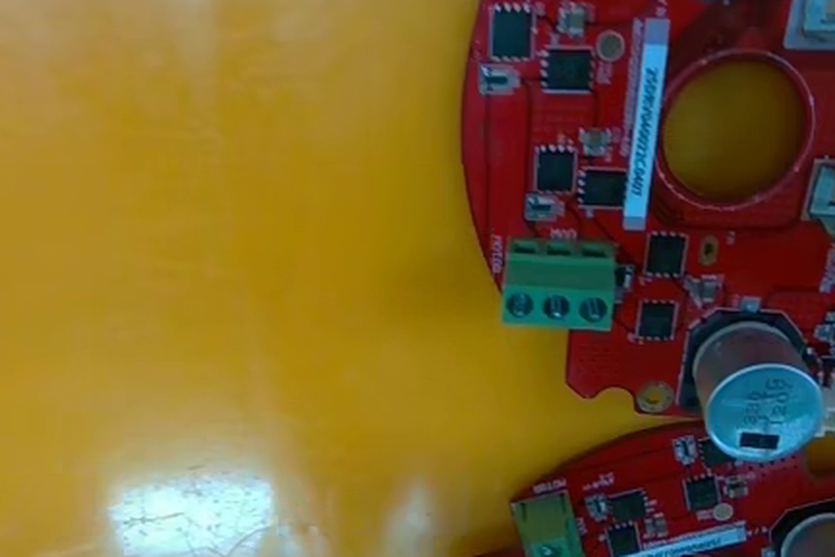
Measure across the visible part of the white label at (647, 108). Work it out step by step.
Real span ~ 2.8 cm
Opposite edges: (634, 229), (658, 18)
Span in the image = sqrt((658 - 634)**2 + (229 - 18)**2) = 212 px
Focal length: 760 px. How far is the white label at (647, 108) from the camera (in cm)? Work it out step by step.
Depth = focal length * real span / span in the image = 760 * 2.8 / 212 = 10.0 cm
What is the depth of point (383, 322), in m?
0.126
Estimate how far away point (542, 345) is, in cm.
12.8
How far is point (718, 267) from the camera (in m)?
0.114
